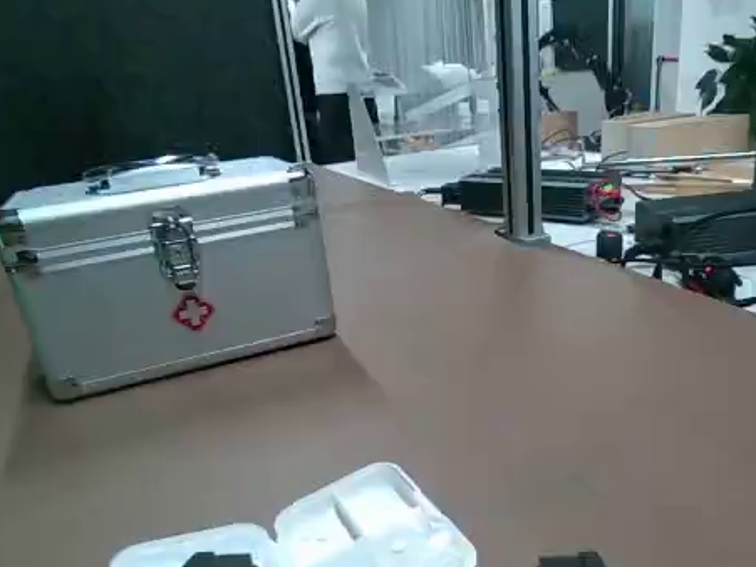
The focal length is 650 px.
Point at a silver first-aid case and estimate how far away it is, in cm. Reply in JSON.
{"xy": [156, 269], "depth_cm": 52.5}
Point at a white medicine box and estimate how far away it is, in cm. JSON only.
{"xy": [364, 562], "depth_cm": 30.5}
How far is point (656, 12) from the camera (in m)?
5.85
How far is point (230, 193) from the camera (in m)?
0.53
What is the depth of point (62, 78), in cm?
154.1
